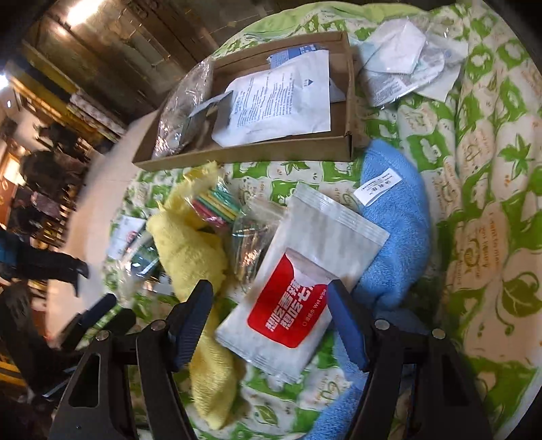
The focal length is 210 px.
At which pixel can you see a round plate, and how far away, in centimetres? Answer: I can't see the round plate here.
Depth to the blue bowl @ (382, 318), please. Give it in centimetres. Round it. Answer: I'd need a view that shows the blue bowl, and this one doesn't.
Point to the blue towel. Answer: (396, 234)
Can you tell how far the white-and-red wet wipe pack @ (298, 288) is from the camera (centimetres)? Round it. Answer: Approximately 12 centimetres.
